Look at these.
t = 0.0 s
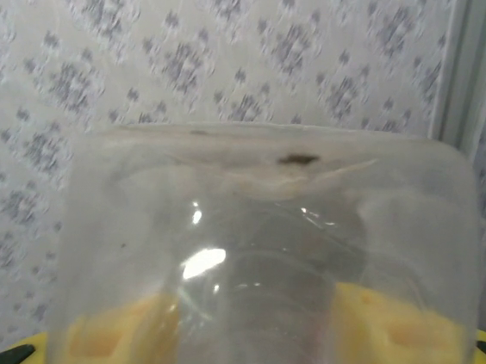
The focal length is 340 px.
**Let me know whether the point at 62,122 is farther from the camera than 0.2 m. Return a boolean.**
true

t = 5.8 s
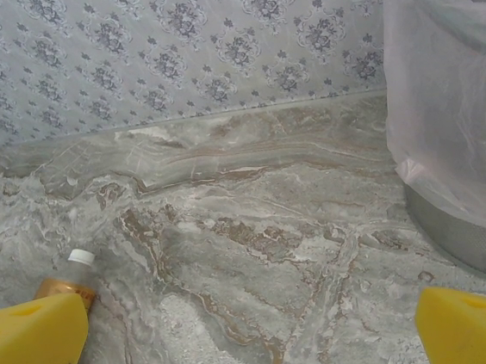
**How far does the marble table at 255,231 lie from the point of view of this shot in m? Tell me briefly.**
About 0.436 m from the camera.

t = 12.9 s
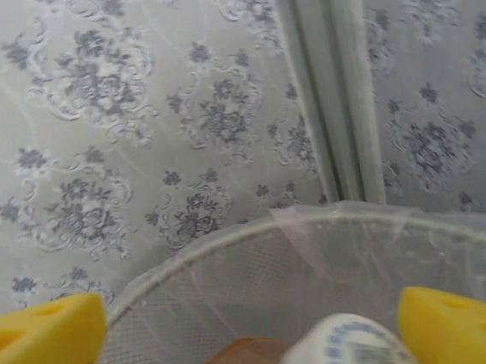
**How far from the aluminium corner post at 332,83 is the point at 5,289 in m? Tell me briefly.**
Somewhere around 0.258 m.

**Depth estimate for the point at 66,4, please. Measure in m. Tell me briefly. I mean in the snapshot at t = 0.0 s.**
0.304 m from the camera.

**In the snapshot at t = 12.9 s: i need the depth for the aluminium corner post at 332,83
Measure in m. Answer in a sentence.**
Its depth is about 0.245 m.

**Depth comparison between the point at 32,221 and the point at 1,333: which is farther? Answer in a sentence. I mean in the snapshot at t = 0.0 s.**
The point at 1,333 is deeper.

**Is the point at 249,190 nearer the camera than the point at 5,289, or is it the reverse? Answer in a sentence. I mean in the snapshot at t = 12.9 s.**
The point at 5,289 is nearer the lens.

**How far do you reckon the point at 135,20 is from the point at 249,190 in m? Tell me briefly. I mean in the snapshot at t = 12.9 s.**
0.154 m or so.

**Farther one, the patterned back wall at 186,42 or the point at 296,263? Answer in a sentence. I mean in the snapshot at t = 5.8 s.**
My answer is the patterned back wall at 186,42.

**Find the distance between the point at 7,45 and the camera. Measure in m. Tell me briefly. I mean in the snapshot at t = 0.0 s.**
Somewhere near 0.316 m.

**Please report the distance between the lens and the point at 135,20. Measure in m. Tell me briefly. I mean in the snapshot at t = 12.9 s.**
Roughly 0.185 m.

